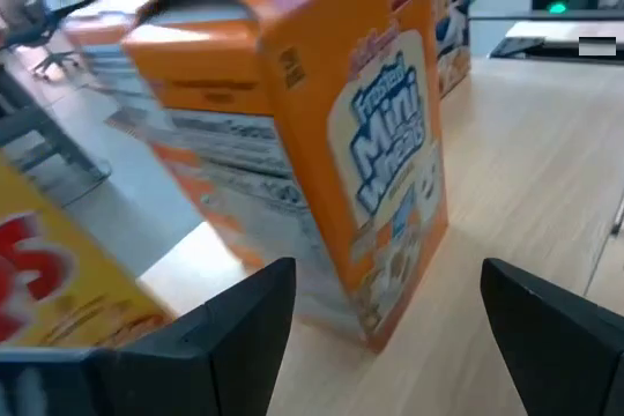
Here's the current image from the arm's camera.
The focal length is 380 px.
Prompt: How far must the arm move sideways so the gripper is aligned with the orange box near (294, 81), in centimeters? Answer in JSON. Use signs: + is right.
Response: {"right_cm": -2.3}

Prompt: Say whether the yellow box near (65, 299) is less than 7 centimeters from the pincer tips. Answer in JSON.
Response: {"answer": false}

